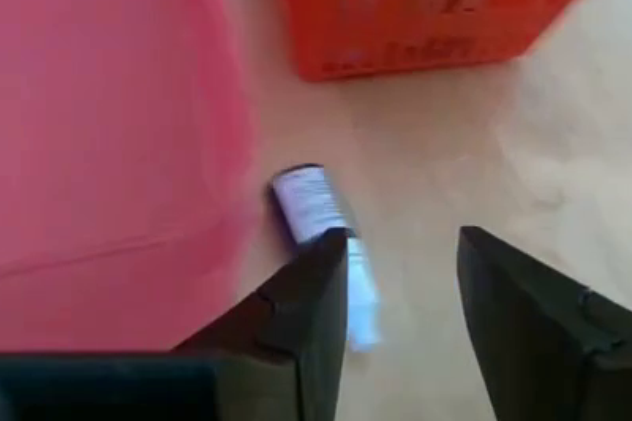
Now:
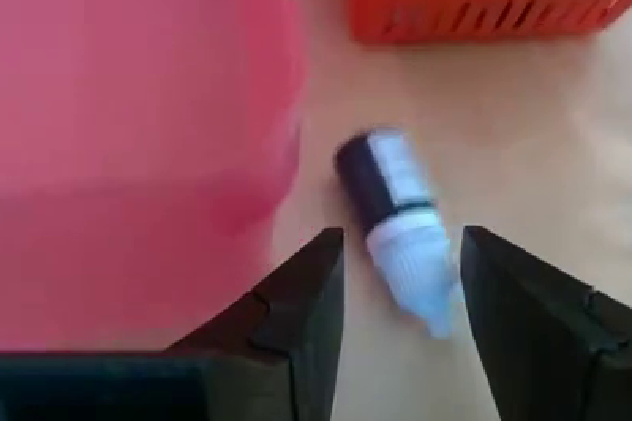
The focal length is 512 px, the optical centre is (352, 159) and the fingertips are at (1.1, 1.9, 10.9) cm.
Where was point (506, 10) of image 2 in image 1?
[430, 46]
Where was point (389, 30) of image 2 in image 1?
[327, 69]
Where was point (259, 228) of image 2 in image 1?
[215, 277]
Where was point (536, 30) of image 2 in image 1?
[459, 61]
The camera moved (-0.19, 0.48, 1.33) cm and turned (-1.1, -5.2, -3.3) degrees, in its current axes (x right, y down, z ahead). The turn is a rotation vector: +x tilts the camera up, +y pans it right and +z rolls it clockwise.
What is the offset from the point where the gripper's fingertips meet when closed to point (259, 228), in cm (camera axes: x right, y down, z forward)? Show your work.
Match in image 1: (215, 277)
Lens distortion: too large to triangulate
Depth by eye: about 12.8 cm
Right of the camera = (x - centre x) * depth / focal length = (259 - 352) * 12.8 / 512 = -2.3 cm
Down from the camera = (y - centre y) * depth / focal length = (228 - 159) * 12.8 / 512 = 1.7 cm
Offset = (right, down, depth) - fingertips = (-2.3, 1.7, 12.8) - (1.1, 1.9, 10.9) = (-3.4, -0.2, 1.9) cm
Between the fingers? no
